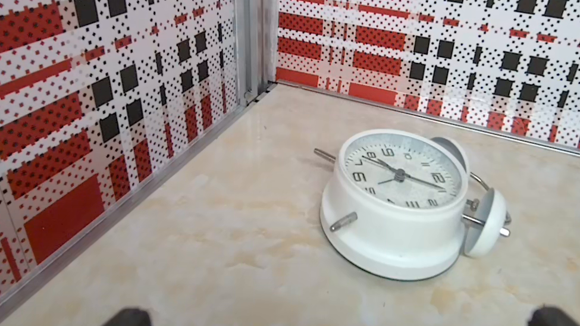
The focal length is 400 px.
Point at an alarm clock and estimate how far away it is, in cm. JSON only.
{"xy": [398, 224], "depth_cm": 26.5}
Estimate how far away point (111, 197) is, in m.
0.384
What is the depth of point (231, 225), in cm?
31.4
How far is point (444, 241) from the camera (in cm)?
28.1
